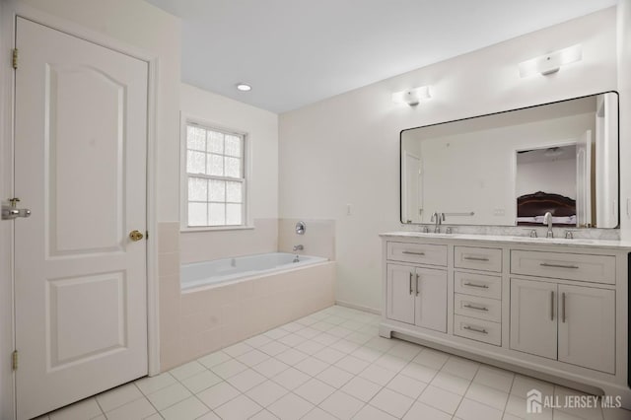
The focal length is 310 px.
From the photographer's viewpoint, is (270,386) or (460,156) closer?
(270,386)

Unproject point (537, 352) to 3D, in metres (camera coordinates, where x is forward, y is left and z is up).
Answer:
(1.97, -1.43, -0.92)

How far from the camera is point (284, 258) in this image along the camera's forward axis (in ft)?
13.6

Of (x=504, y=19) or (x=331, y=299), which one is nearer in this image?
(x=504, y=19)

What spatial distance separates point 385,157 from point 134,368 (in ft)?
9.19

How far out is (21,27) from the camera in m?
1.60

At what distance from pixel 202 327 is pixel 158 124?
5.01ft

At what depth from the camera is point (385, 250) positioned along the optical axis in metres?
2.73

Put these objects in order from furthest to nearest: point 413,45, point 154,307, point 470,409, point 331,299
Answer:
1. point 331,299
2. point 413,45
3. point 154,307
4. point 470,409

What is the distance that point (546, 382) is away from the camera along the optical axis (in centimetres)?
198

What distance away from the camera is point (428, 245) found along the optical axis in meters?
2.48

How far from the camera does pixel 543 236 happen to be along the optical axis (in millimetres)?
2344

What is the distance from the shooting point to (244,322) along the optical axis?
2654 mm

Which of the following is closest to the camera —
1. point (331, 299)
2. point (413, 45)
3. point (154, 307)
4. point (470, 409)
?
point (470, 409)

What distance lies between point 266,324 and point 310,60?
249 cm

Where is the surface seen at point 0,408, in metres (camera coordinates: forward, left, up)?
(1.53, 1.57, -0.99)

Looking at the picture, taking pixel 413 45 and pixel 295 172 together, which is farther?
pixel 295 172

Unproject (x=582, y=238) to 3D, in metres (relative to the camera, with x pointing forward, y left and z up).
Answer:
(2.20, -1.92, -0.20)

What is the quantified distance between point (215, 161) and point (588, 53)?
11.7 ft

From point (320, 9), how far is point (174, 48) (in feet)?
3.54

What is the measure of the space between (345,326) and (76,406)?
2.05 metres

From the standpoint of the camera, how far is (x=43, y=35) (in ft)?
5.47

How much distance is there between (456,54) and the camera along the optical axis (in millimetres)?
2742
